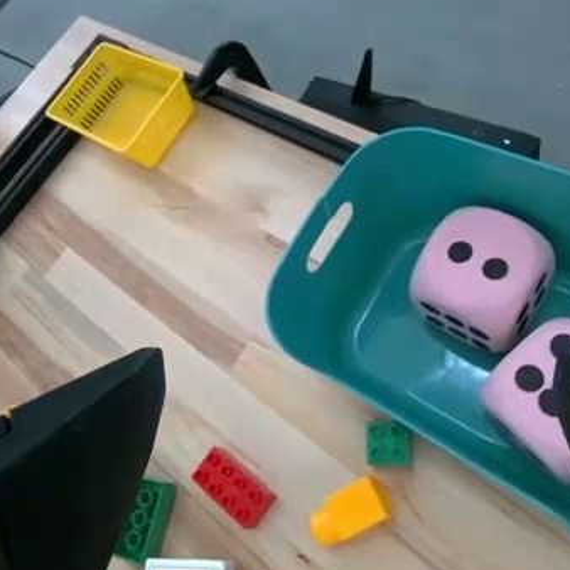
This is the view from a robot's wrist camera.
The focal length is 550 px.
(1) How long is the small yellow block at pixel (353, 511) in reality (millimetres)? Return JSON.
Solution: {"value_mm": 61}
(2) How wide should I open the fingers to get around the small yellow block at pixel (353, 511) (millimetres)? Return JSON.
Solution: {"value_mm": 32}
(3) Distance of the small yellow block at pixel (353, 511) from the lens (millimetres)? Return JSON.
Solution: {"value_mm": 390}
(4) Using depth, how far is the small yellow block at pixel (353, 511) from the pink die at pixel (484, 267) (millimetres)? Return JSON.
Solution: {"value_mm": 196}
